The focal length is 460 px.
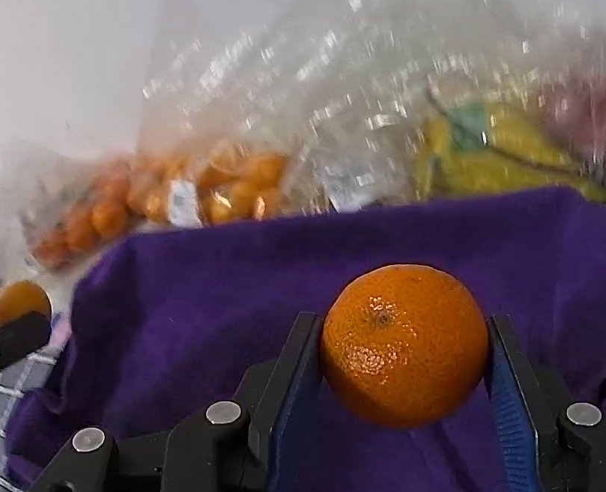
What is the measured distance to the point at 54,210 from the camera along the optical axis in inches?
15.35

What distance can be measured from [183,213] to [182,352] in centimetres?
13.4

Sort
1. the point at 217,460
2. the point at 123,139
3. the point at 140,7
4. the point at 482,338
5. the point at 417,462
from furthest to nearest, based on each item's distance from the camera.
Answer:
the point at 123,139
the point at 140,7
the point at 417,462
the point at 482,338
the point at 217,460

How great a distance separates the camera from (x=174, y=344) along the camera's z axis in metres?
0.30

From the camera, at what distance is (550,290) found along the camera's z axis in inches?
8.25

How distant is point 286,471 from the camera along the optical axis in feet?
0.25

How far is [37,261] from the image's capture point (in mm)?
423

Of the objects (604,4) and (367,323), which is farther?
(604,4)

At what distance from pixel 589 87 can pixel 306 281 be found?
0.739ft

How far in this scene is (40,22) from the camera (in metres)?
0.41

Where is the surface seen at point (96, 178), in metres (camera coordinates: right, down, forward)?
(-0.218, -0.064, 0.443)

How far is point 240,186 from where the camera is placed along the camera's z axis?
1.172 feet

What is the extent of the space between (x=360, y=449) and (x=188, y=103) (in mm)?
292

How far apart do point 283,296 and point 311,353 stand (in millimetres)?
194

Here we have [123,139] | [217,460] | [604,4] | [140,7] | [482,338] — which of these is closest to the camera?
[217,460]

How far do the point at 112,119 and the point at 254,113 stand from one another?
0.22m

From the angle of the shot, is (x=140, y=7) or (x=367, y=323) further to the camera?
(x=140, y=7)

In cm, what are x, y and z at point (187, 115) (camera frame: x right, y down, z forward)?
(-10.0, -10.6, 37.0)

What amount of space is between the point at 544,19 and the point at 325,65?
16.2cm

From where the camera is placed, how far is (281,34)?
324 mm

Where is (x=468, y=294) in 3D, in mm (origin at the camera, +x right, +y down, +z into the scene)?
(40, 12, 108)

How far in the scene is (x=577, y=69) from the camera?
0.25 m

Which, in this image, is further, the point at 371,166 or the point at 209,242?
the point at 209,242
